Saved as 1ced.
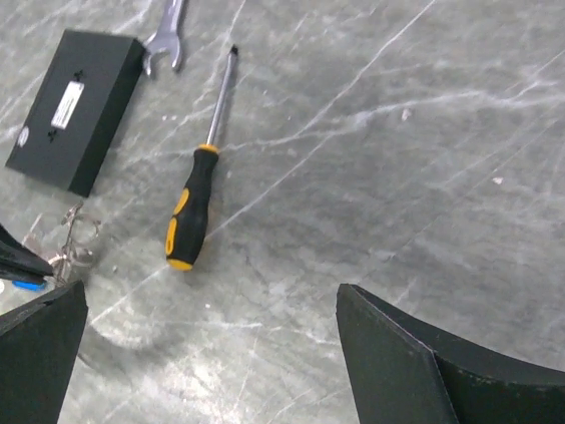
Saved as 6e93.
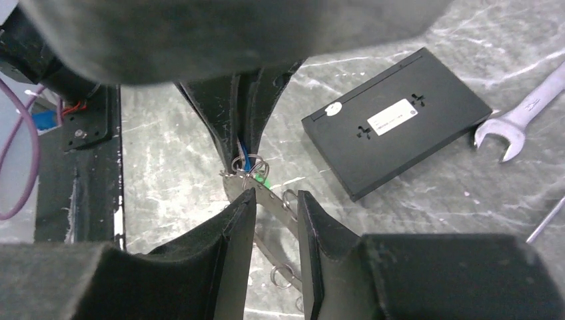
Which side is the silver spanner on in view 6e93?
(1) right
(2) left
(1) right
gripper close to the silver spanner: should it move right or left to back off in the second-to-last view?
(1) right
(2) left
(1) right
